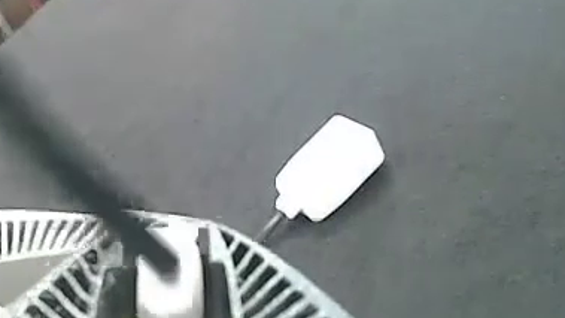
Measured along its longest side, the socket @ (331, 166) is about 59 mm.
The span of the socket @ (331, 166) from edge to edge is 33 mm.
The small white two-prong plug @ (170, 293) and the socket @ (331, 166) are 212 mm apart.
